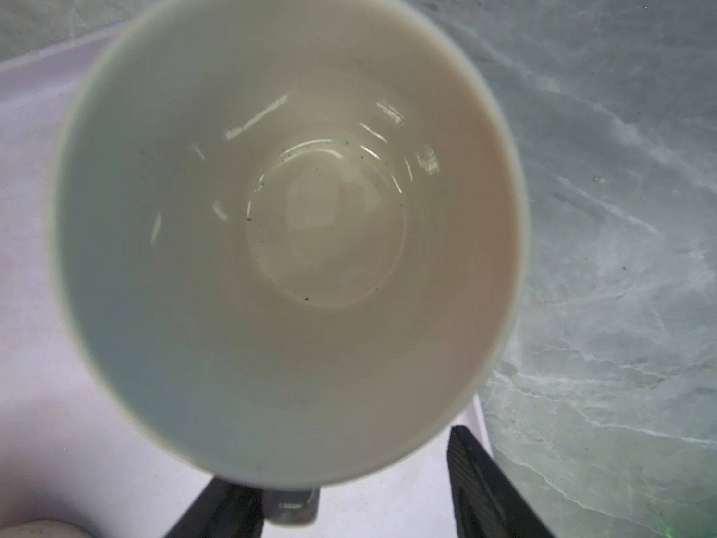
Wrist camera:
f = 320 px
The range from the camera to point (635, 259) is 0.151 m.
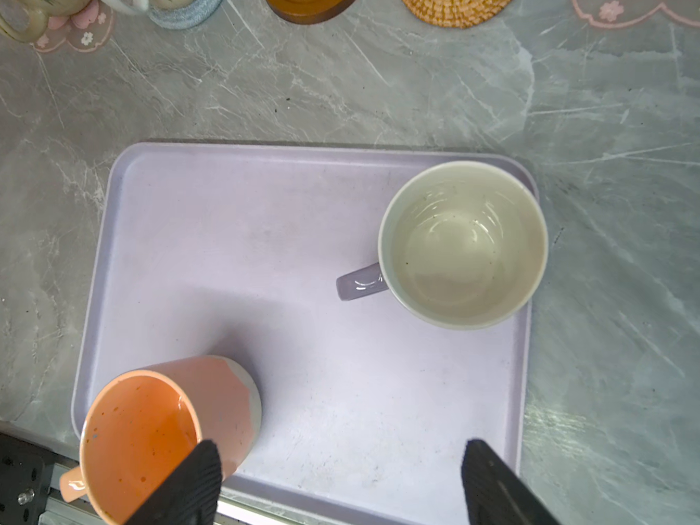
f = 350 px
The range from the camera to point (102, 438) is 0.229 m.
